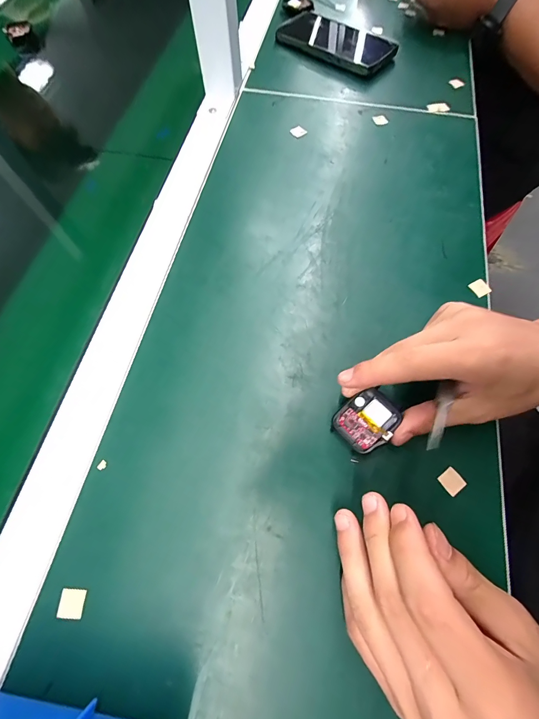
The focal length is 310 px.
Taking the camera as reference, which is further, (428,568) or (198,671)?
(198,671)

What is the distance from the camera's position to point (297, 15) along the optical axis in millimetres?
467

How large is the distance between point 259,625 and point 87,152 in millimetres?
1272

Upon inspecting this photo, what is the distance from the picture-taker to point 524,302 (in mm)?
1324

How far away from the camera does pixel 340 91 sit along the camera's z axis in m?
0.415

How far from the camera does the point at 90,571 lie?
8.25 inches

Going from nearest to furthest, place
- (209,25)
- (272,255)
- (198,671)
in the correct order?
(198,671) < (272,255) < (209,25)

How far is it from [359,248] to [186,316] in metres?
0.184

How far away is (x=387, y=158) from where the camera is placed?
0.361 metres

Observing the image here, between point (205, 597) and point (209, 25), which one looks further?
point (209, 25)

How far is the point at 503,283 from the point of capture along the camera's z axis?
1.266 m

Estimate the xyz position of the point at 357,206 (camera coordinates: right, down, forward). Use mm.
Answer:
(93, -163, 334)

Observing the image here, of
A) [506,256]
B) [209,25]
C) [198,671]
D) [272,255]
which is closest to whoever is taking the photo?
[198,671]

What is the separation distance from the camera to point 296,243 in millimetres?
312

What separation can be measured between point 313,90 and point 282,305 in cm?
34.4

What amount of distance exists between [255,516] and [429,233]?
0.317m

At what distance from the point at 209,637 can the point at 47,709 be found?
0.092m

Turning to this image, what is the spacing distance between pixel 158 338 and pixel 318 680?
0.864 ft

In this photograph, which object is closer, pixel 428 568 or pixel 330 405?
pixel 428 568

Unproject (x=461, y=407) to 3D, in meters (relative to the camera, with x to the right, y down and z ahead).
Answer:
(0.129, 0.032, 0.210)

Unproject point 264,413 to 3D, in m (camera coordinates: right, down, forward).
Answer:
(-0.004, 0.043, 0.251)

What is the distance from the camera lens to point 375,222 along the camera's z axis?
0.330 meters

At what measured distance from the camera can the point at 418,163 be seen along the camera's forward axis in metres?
0.357
